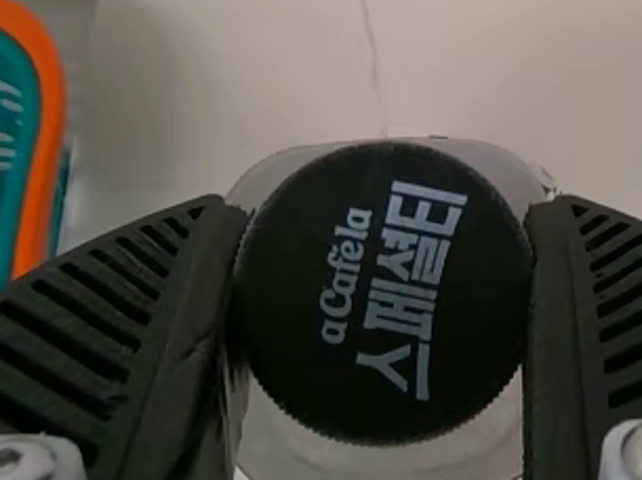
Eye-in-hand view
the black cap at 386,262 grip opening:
37 mm.
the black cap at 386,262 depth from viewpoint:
103 mm.
